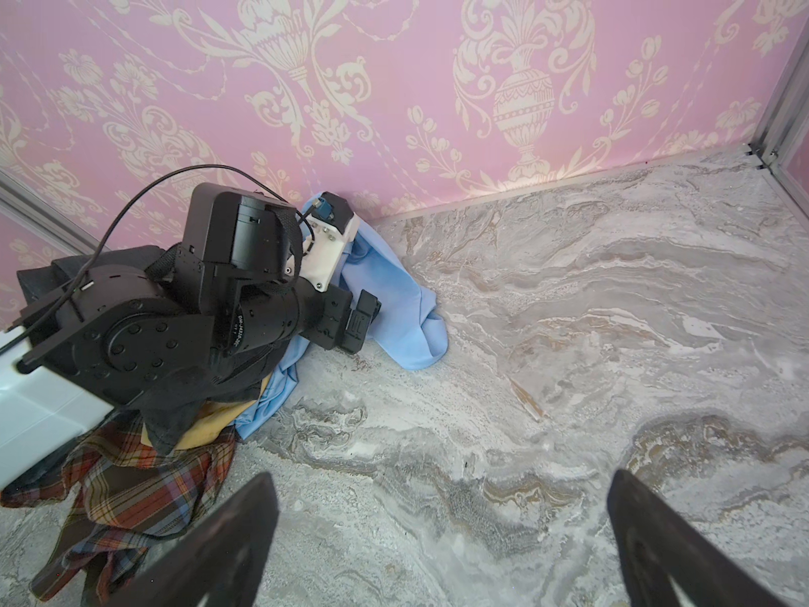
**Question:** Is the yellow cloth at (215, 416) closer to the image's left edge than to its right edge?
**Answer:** Yes.

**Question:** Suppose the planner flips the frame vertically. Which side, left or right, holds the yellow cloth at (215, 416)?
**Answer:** Left.

